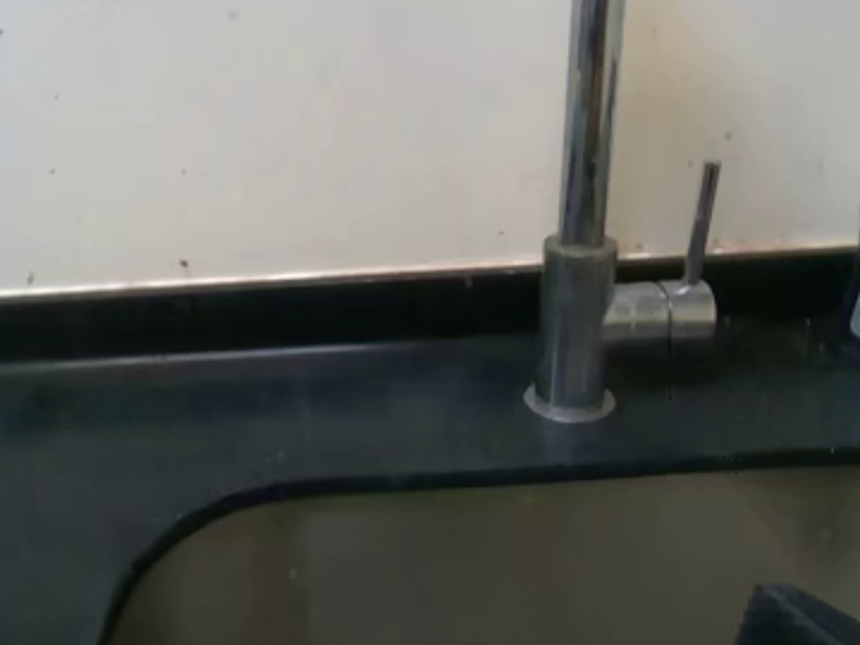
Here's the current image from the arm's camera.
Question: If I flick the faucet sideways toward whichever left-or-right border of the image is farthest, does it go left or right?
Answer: left

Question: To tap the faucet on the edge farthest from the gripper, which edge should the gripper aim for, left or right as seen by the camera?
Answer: right

